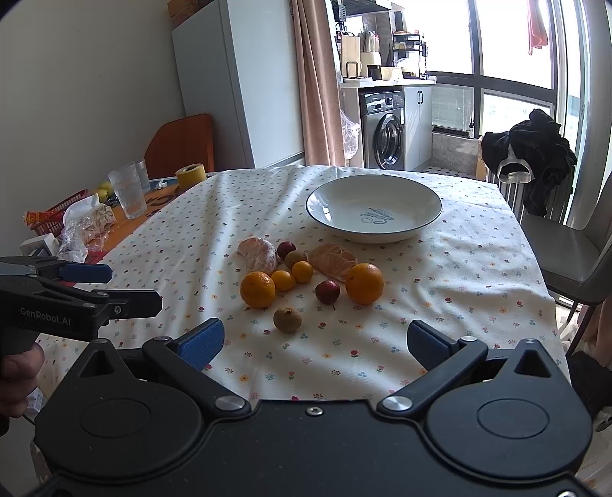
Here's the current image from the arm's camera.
From where this photo was taken, how far away is the spot at (398, 335)? Roughly is fine.
About 10 in
Estimate the extra distance from the camera to the spot at (184, 35) compared with the spot at (507, 393). Roughly is fine.
About 38 in
Between the spot at (398, 335) and the spot at (243, 215), how far is it? Roughly is fine.
About 14 in
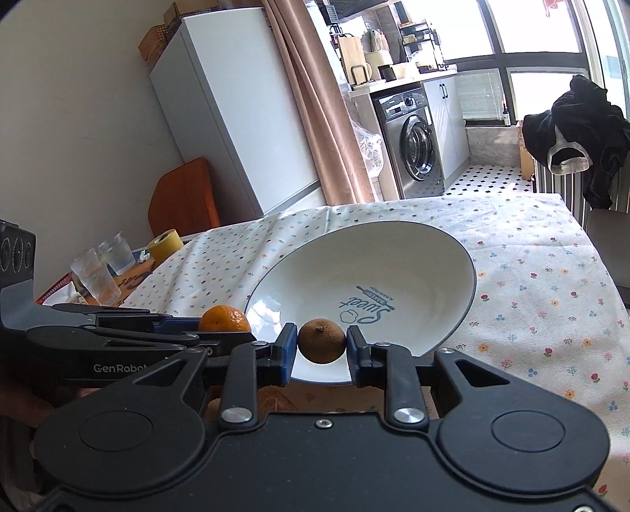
From where this photo was taken, how far away is the spot at (473, 130)? Roughly is fine.
About 88 in
Estimate the extra distance from the camera to the spot at (382, 146) compared with the spot at (259, 160). Roughly is fine.
About 18 in
Between the spot at (180, 27) and the spot at (259, 160), how far is it? Roughly is fine.
About 26 in
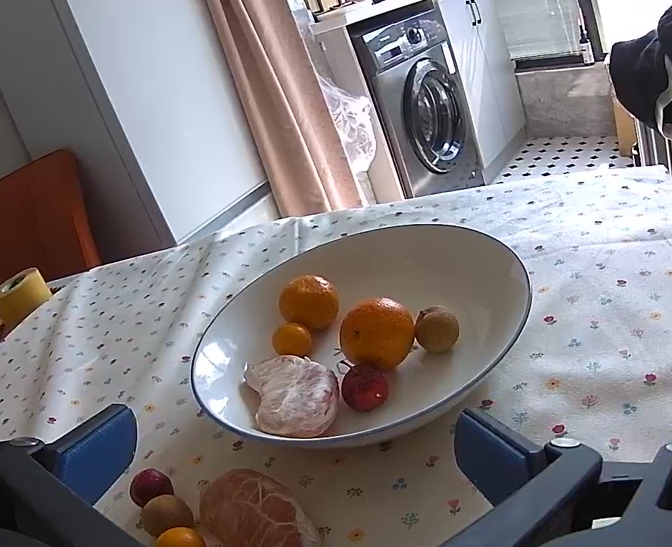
From where this photo was taken, how far away is the spot at (536, 234)? Roughly is fine.
About 16 in
Between the spot at (457, 393) and the spot at (208, 273), how far is it? Roughly is fine.
About 13 in
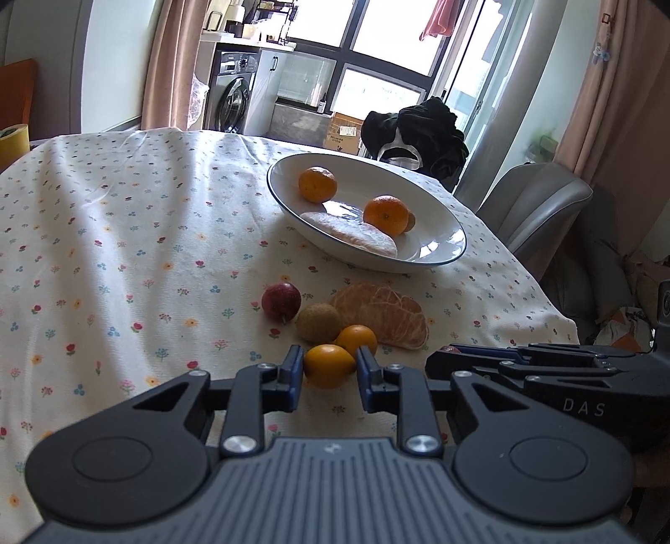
From where this photo was taken, how far away is the spot at (287, 178)? Roughly is fine.
About 12 in
Between the spot at (287, 178) and the spot at (342, 91), how far is it? Roughly is fine.
About 106 in
